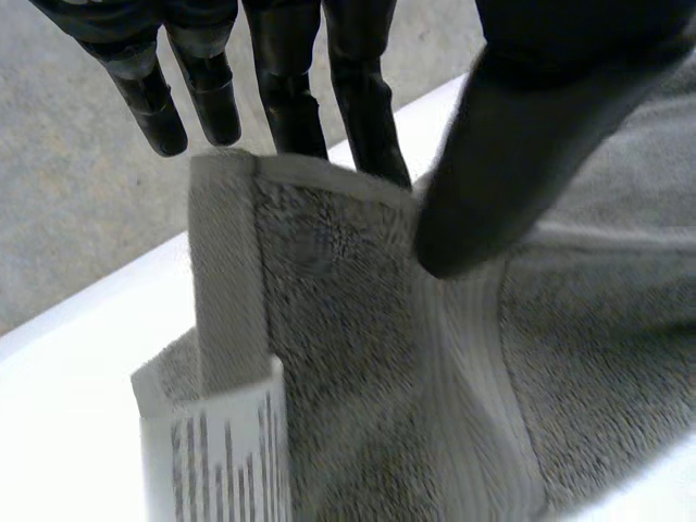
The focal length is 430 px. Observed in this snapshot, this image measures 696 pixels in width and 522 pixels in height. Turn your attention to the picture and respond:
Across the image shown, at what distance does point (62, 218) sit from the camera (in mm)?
618

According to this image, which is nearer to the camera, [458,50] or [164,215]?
[164,215]

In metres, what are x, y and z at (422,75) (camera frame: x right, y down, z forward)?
(0.153, -0.396, 0.889)

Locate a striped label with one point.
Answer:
(216, 456)

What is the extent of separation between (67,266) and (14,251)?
0.067m

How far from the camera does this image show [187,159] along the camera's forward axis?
2.259 feet

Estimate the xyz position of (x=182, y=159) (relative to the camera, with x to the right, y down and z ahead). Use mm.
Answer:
(-269, -170, 685)

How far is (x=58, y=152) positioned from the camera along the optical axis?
59.9cm

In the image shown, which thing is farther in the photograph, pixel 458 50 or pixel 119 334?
pixel 458 50

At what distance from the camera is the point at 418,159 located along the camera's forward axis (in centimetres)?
57.2

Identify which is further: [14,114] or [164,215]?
[164,215]

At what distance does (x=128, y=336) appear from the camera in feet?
1.450

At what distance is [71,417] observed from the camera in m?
0.355

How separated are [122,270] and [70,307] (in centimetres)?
8.9

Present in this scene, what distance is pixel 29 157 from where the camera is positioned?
0.584m

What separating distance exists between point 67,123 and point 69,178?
0.254ft

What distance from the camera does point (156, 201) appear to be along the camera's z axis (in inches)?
26.72

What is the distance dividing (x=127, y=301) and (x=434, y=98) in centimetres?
66.0
